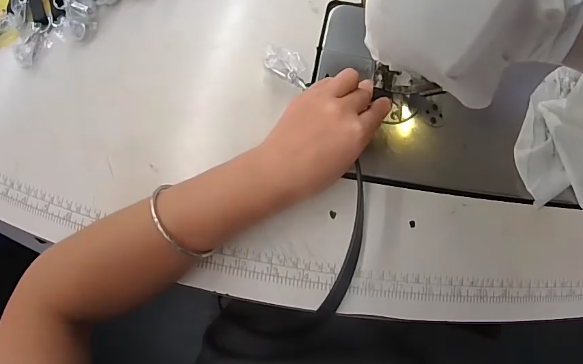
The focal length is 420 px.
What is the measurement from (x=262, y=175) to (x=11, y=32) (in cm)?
31.1

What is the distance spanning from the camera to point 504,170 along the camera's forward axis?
0.363 meters

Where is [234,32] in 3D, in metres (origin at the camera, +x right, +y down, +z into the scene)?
(-0.058, -0.139, 0.380)

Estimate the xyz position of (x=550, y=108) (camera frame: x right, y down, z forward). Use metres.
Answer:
(0.263, -0.067, 0.366)

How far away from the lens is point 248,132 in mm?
355

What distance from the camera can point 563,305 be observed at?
0.327 metres

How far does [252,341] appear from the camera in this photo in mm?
461

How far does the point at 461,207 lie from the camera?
0.348 meters

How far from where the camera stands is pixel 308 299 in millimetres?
318

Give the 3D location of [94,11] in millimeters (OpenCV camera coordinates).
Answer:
(-204, -155, 362)

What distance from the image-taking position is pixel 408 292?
32.9 centimetres

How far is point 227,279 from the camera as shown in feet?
1.059

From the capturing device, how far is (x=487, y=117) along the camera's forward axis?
0.374m
